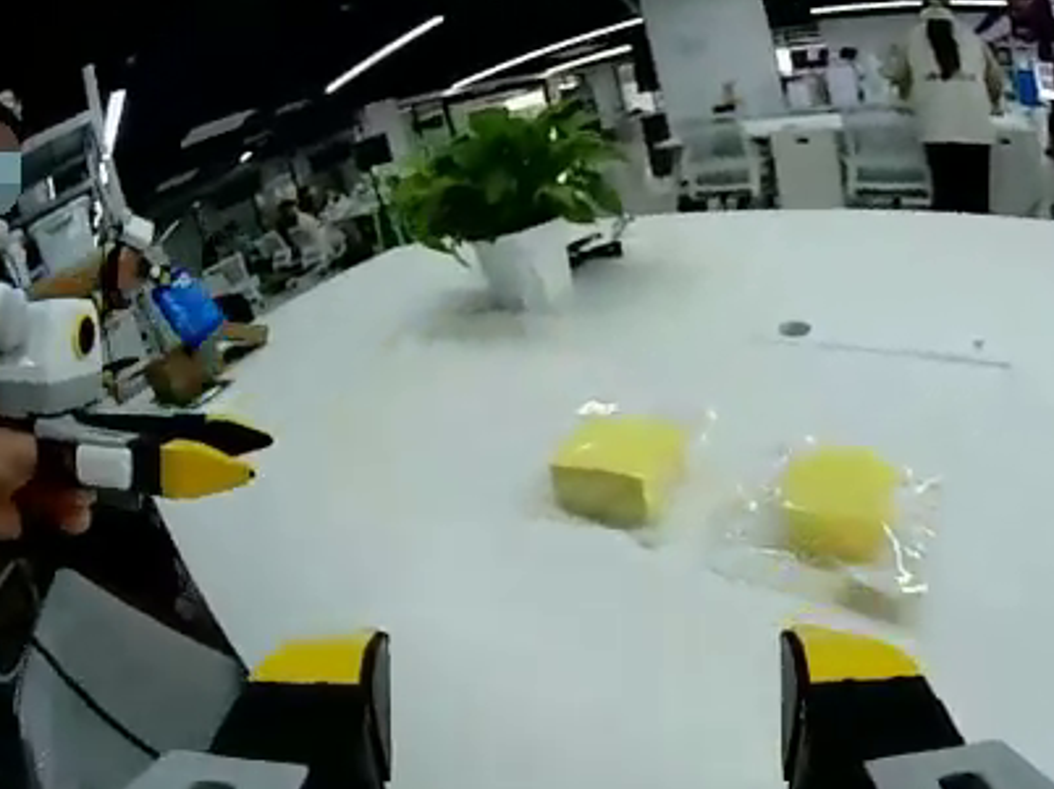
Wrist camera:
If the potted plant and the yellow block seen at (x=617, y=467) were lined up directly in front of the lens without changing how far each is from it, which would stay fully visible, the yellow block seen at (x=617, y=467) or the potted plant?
the yellow block

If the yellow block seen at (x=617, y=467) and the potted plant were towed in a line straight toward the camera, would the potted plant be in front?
no

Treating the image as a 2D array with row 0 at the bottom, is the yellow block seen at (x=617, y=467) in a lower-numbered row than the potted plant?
yes

